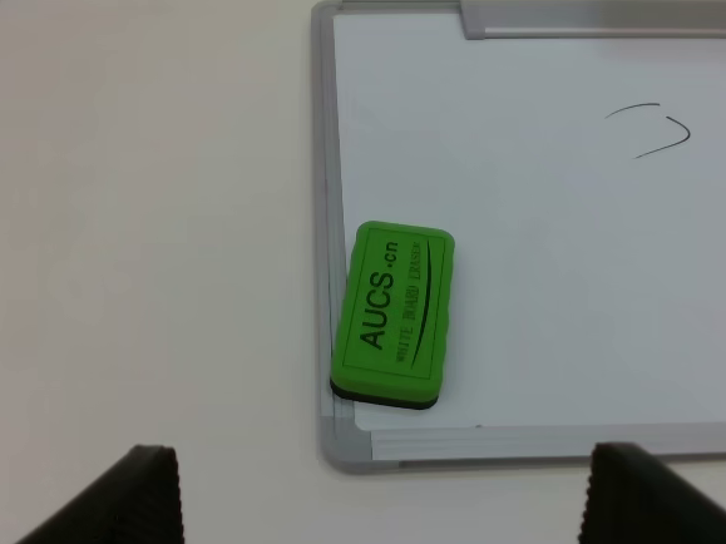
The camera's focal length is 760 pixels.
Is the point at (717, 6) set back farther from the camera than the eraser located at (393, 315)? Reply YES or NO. YES
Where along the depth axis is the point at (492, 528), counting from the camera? 368 mm
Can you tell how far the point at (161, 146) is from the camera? 505 mm
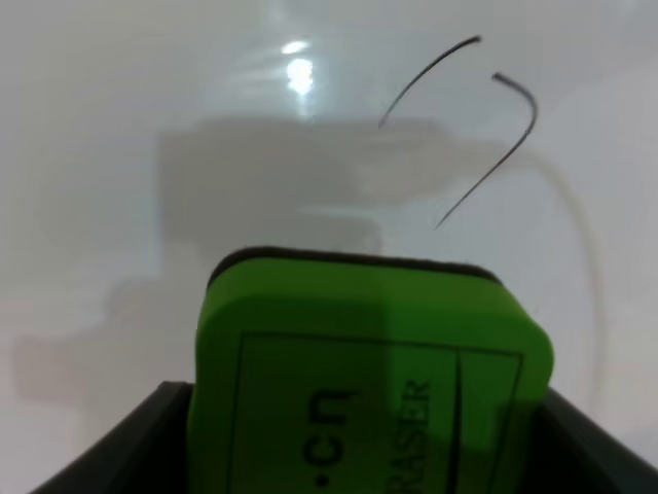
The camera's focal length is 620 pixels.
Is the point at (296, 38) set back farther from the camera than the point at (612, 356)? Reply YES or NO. NO
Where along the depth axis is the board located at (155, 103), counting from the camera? 229 mm
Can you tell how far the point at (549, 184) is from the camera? 248 mm
